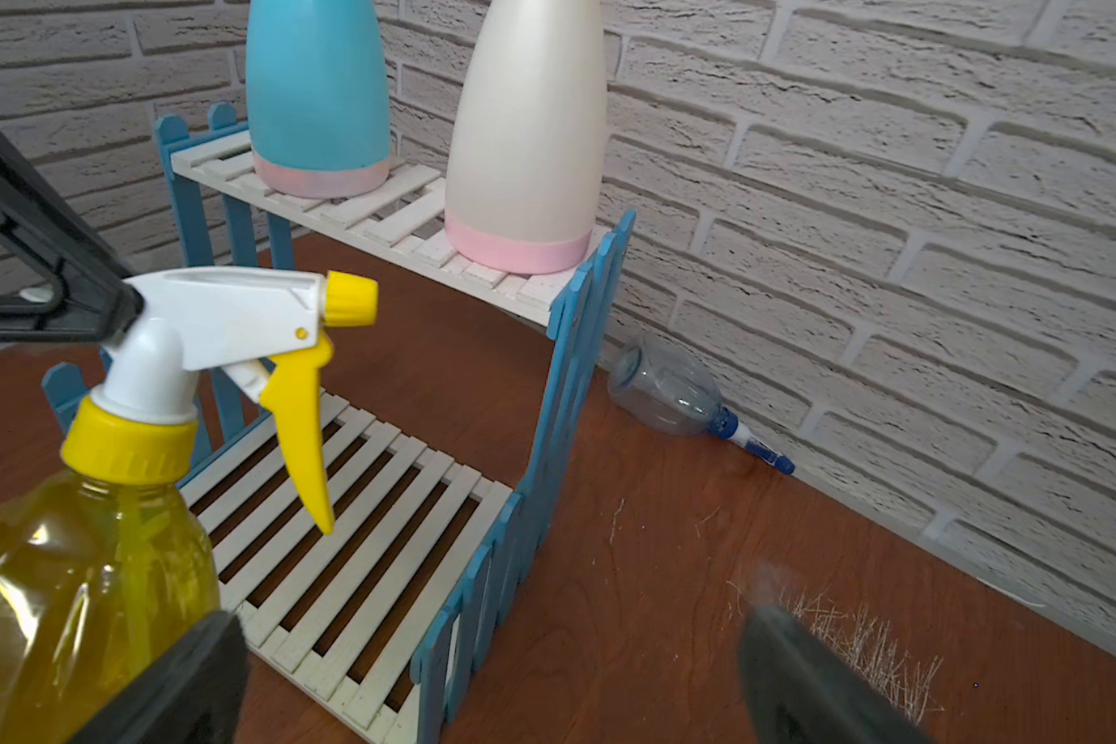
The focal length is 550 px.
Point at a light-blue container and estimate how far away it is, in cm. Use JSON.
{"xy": [317, 90], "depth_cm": 30.2}
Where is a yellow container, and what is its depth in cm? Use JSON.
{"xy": [79, 579], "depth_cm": 13.8}
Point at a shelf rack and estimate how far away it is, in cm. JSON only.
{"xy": [473, 599], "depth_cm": 30.7}
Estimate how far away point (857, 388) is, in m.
0.555
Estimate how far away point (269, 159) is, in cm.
32.5
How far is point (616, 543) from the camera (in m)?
0.506
